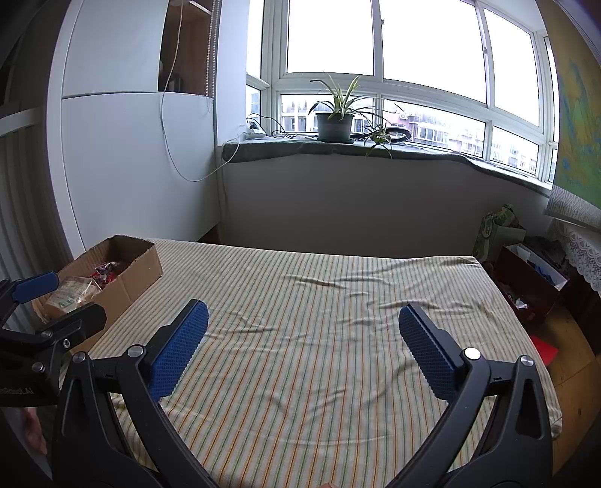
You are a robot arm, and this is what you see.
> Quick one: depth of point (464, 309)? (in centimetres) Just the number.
28.9
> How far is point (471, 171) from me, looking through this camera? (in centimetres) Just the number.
66.0
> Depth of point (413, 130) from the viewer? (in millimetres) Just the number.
1295
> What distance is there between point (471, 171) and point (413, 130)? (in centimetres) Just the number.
79.4
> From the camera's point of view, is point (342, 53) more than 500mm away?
yes
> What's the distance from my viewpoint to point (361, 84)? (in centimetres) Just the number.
120.7
